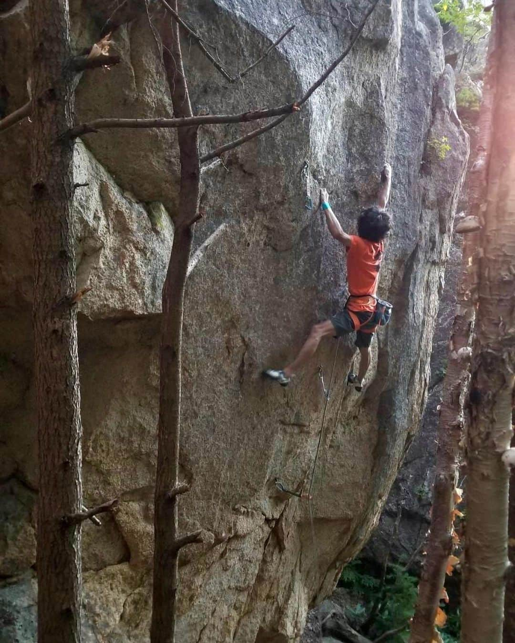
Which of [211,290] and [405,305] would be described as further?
[405,305]

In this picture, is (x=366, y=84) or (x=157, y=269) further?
(x=366, y=84)

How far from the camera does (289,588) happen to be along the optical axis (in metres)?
6.91

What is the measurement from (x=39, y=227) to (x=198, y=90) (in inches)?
98.3

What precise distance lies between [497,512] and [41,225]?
248 centimetres

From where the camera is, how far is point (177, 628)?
17.9 feet

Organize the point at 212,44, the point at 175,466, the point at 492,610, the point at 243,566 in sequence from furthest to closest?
the point at 243,566 > the point at 212,44 > the point at 175,466 > the point at 492,610

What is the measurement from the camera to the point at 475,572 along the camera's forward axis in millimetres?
2541

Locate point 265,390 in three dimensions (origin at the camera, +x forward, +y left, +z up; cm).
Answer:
(571, -8, -69)

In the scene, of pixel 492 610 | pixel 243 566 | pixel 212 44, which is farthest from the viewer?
pixel 243 566

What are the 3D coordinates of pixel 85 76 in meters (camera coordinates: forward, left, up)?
(4.16, 1.26, 1.79)

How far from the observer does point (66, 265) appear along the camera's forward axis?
275 centimetres

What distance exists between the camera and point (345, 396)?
6.61m

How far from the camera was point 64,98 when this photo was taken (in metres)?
2.71

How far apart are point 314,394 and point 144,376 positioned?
210 centimetres

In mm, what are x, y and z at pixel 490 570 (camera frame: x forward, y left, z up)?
(2521, -1033, -1105)

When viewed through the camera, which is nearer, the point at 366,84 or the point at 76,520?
the point at 76,520

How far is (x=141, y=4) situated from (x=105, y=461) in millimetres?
3540

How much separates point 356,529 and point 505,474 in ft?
17.3

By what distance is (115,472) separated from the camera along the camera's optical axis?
16.0 ft

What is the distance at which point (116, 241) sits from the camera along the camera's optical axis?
172 inches

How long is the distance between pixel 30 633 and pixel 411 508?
929 centimetres

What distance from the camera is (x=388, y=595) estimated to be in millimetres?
10461
